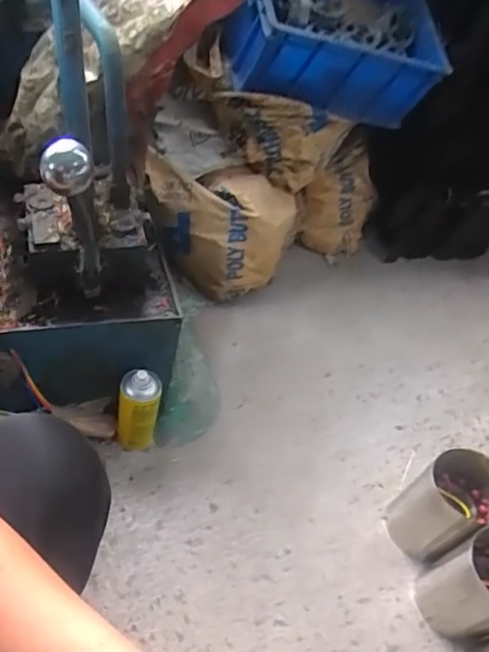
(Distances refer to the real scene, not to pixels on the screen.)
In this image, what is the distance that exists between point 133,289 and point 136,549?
0.397 meters

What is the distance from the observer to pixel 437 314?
1.328 meters

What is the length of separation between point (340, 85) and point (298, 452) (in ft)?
2.216

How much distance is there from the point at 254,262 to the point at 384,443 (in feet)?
1.408

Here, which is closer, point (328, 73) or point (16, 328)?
point (16, 328)

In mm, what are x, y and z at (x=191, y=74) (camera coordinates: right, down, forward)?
(-108, -431, 1068)

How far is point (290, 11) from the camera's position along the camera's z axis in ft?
3.625

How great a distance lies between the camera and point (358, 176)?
4.324 feet

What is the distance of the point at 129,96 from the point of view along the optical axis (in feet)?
2.711

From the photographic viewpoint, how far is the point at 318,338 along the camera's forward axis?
1204mm

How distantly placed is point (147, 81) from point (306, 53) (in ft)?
1.205

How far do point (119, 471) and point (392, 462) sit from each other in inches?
19.24

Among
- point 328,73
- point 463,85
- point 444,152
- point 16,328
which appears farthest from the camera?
point 444,152

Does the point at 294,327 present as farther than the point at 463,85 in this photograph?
No

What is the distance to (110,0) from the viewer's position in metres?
0.871

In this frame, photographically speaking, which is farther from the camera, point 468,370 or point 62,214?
point 468,370

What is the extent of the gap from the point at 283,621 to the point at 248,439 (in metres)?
0.313

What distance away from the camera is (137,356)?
842mm

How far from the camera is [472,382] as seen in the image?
121.4cm

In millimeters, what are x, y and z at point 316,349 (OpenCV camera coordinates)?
(133, 59, 1182)

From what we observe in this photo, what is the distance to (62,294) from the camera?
2.637 ft

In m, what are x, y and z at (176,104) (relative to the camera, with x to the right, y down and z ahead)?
(-0.140, -0.403, 1.122)

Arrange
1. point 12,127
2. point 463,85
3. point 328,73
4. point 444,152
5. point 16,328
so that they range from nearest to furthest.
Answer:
point 16,328 → point 12,127 → point 328,73 → point 463,85 → point 444,152
